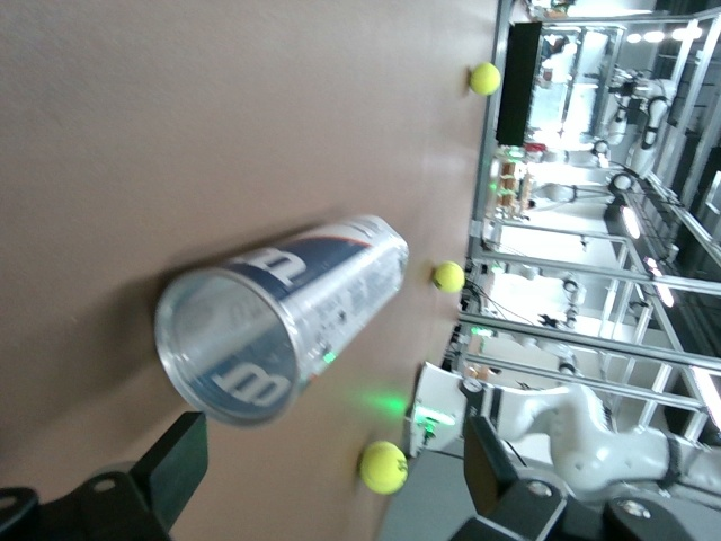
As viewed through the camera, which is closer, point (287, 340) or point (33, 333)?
point (33, 333)

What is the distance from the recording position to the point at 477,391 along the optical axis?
939 mm

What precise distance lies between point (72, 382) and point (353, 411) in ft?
1.321

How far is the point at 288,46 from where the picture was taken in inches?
10.90

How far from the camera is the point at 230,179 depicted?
24.2 centimetres

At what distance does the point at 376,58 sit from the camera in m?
0.427

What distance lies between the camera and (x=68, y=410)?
0.552 feet

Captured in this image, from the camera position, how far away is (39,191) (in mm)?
146

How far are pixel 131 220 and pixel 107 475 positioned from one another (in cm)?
10.9

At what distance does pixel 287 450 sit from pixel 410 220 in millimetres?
407

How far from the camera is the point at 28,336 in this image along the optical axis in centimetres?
15.0

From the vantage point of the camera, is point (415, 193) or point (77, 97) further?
point (415, 193)

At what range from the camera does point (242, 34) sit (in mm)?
232

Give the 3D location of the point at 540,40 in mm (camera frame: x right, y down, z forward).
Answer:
(755, -1009, 1856)

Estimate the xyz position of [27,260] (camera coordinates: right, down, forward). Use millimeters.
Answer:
(-113, -5, 146)

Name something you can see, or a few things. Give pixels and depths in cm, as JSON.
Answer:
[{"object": "can", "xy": [283, 315], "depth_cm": 19.4}]

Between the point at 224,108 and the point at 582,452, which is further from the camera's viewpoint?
the point at 582,452
